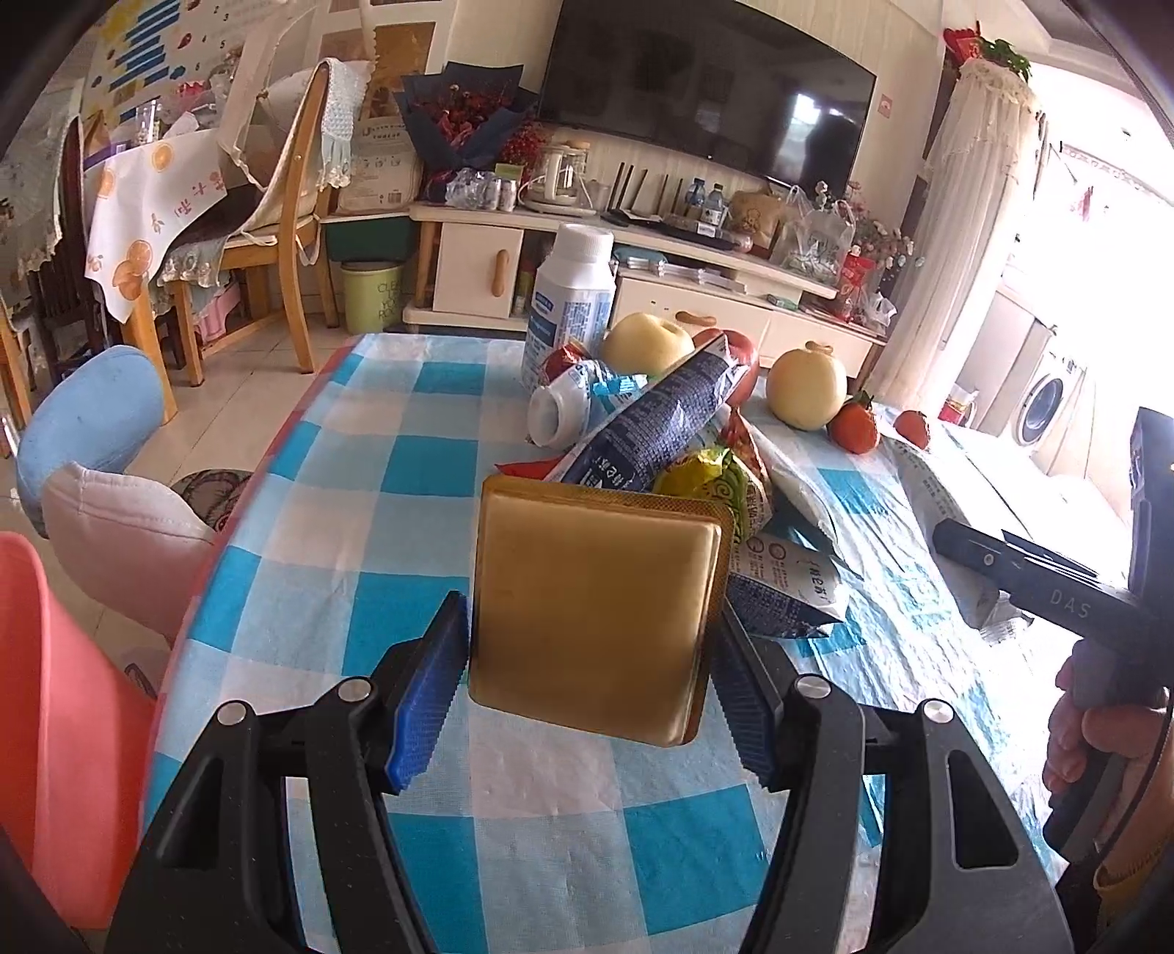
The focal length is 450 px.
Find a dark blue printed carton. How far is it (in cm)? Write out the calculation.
Position in the image: (654, 434)
Edge pixels: (631, 403), (678, 460)
Size in pixels = √((678 − 631)² + (460 − 403)²) = 74 px
Actual size ≈ 3.4 cm
Depth = focal length × actual size ÷ size in pixels = 450 × 3.4 ÷ 74 = 20.7 cm
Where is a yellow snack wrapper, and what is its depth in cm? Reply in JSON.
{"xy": [705, 478], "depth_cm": 20.0}
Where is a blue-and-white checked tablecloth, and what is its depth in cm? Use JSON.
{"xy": [353, 514], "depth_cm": 22.5}
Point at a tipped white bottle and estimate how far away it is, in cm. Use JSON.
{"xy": [562, 412], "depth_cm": 25.7}
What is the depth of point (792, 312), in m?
1.429
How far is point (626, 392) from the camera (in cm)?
29.4
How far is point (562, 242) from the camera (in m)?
0.277
